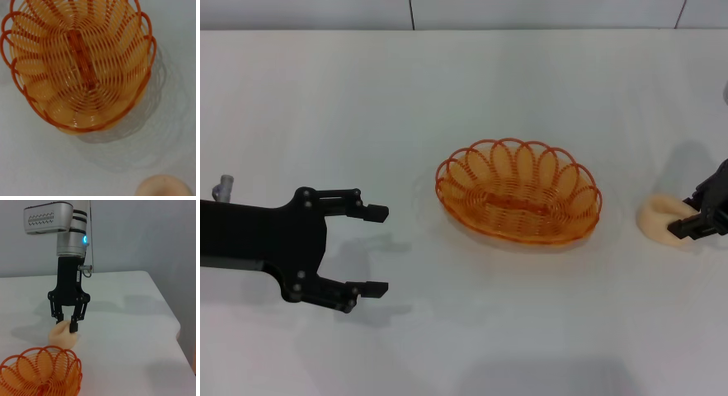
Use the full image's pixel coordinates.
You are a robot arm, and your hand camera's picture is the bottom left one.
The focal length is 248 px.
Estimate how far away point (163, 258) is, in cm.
84.0
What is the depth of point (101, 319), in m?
0.578
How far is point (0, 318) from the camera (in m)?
0.619
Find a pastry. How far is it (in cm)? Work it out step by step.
Pixel: (62, 336)
Edge pixels: (48, 335), (76, 335)
Apparent size = 76 - 48 = 28 px
Physical size ~ 5.6 cm
Distance from the camera = focal length * physical size / apparent size = 248 * 5.6 / 28 = 49.6 cm
